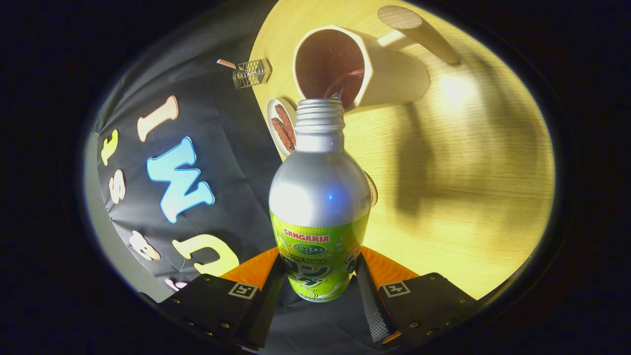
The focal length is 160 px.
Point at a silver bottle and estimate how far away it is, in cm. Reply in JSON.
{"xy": [319, 197], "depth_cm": 7.5}
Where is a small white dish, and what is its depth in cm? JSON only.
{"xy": [281, 125], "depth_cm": 42.6}
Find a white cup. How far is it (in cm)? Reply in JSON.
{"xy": [360, 69], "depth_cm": 13.0}
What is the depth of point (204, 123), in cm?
51.8
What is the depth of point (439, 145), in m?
0.143
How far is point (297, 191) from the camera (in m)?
0.077
